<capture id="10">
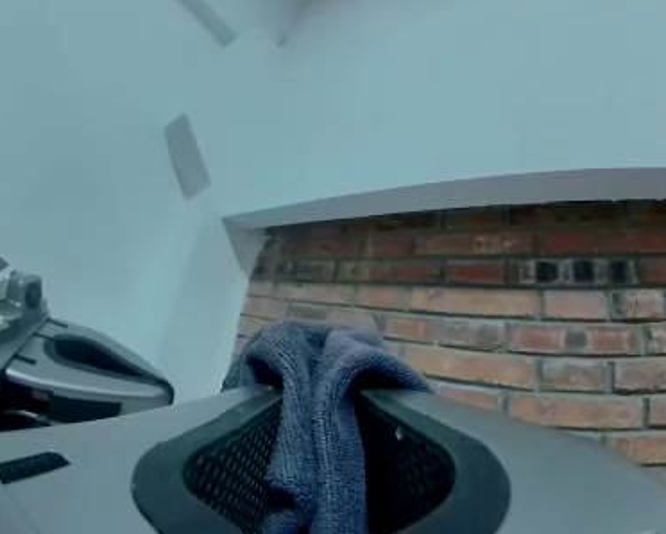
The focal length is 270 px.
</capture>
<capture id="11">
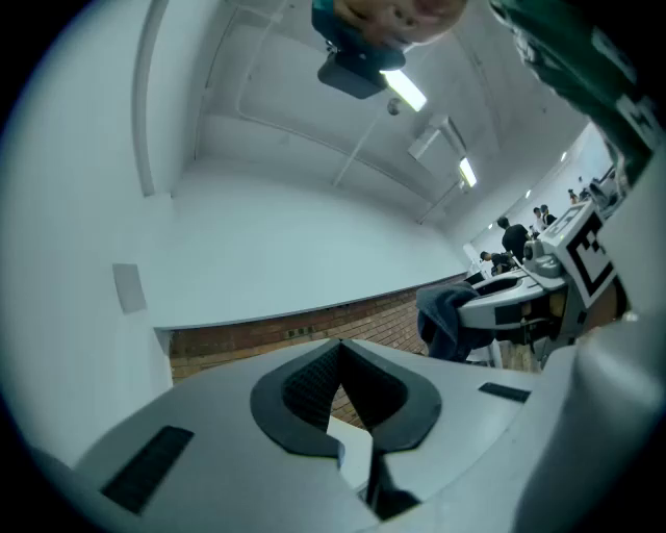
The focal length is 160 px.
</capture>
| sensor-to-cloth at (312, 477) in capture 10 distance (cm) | 8.1 |
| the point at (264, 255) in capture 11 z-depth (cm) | 105.2 |
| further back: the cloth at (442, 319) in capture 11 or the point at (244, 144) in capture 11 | point at (244, 144) in capture 11 |
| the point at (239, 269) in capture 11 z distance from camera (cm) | 91.8 |
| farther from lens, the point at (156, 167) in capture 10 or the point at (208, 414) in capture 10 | point at (156, 167) in capture 10 |
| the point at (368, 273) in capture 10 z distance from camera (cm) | 51.6 |
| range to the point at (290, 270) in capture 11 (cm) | 108.3 |
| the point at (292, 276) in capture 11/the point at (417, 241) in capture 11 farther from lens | point at (417, 241) in capture 11 |
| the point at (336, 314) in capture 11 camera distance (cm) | 122.1 |
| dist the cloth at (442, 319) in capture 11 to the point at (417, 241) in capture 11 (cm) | 247.1 |
